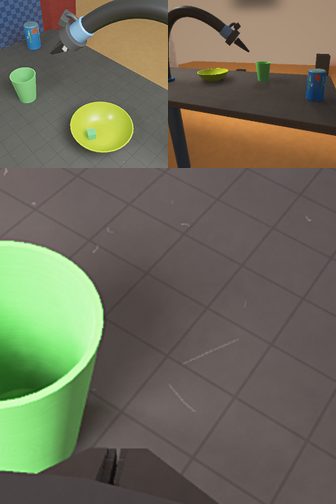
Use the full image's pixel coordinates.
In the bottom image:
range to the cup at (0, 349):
29.4 cm
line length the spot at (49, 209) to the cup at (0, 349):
16.2 cm
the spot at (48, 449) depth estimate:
25.9 cm
